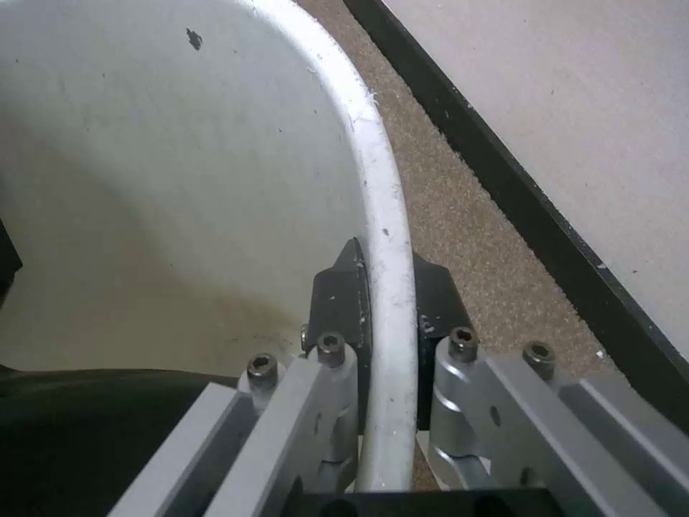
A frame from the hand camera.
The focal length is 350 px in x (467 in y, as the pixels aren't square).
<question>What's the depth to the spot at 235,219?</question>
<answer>21 centimetres.</answer>
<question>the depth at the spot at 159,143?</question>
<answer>19 centimetres.</answer>
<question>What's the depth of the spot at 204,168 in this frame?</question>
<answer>20 centimetres.</answer>
